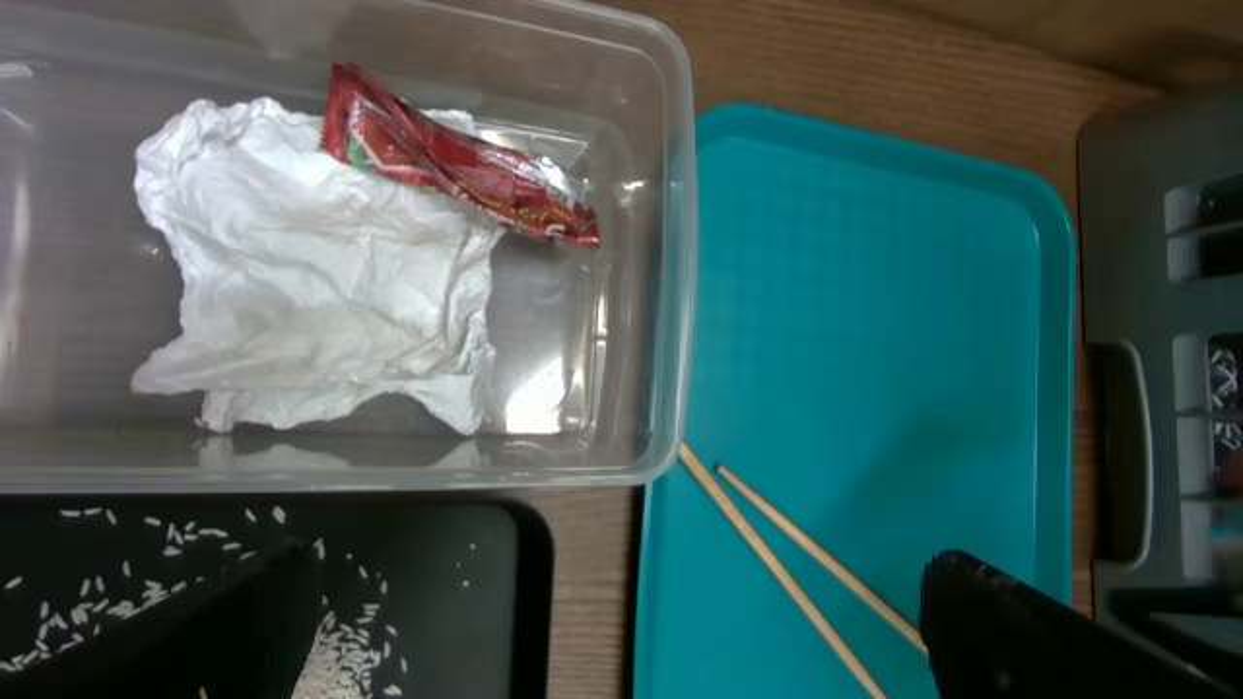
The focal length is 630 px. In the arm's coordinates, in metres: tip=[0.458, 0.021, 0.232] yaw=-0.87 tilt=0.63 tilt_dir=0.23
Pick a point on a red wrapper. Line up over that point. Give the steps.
Red wrapper: pixel (381, 136)
Spot straight below the gripper: (489, 469)
Gap right in the picture ≈ -0.050 m
Gap up in the picture ≈ 0.145 m
Picture right, in the arm's axes = (cos(yaw), sin(yaw)) = (cos(-0.87), sin(-0.87)) = (0.645, -0.764)
Picture up, in the arm's axes = (-sin(yaw), cos(yaw)) = (0.764, 0.645)
Move = gap right * picture right + gap up * picture up = -0.050 * (0.645, -0.764) + 0.145 * (0.764, 0.645) = (0.079, 0.132) m
Goal = tip + move = (0.458, 0.021) + (0.079, 0.132) = (0.537, 0.153) m
Distance to move = sqrt(0.079^2 + 0.132^2) = 0.154 m
Lined up to begin with (within 0.02 m)? 0.154 >= 0.02, so no
